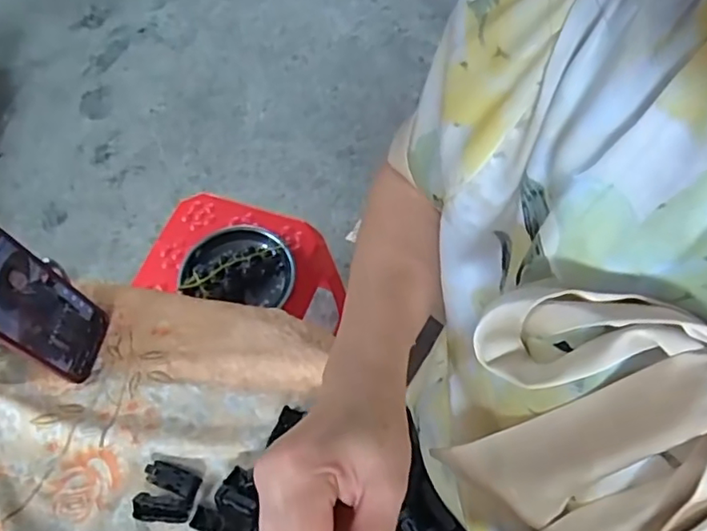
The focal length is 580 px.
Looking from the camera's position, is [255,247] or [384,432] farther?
[255,247]

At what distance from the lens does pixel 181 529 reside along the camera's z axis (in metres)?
0.480

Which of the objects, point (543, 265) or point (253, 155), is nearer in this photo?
point (543, 265)

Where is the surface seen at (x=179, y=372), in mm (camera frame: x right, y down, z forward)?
(-169, 104, 554)

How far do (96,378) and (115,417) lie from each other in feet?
0.156

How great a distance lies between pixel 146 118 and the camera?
190.4 cm

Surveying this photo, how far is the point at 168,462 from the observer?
19.82 inches

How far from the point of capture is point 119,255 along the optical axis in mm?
1618

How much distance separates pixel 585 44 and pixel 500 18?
0.036 m

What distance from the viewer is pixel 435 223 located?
370 mm

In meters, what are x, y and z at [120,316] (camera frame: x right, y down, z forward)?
(-0.239, 0.054, 0.587)

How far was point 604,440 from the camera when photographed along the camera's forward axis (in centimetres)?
23.1

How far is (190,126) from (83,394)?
1.466 meters

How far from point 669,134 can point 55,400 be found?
0.545 m

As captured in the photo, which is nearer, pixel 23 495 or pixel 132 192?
pixel 23 495

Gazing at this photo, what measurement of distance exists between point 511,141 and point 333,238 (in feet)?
4.586

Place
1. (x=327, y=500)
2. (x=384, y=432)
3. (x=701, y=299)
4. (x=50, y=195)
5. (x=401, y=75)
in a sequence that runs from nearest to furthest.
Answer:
(x=701, y=299) → (x=327, y=500) → (x=384, y=432) → (x=50, y=195) → (x=401, y=75)

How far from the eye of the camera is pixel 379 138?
184.5 cm

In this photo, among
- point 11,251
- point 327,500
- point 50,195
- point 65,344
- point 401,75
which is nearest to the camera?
point 327,500

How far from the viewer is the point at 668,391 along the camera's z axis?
206 millimetres

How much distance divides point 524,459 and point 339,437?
9.4 cm

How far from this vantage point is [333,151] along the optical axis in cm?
179.2

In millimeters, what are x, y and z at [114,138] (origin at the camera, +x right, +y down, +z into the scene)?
(-762, -395, 1865)
